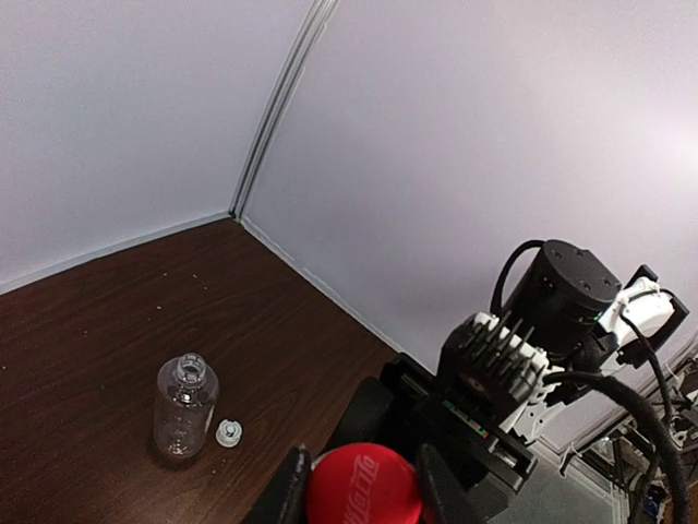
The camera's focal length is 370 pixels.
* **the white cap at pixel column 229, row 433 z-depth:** 43 centimetres
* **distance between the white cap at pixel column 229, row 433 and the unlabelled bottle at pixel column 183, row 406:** 14 centimetres
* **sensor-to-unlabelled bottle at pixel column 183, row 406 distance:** 32 centimetres
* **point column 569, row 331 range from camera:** 18 centimetres
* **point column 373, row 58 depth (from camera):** 65 centimetres
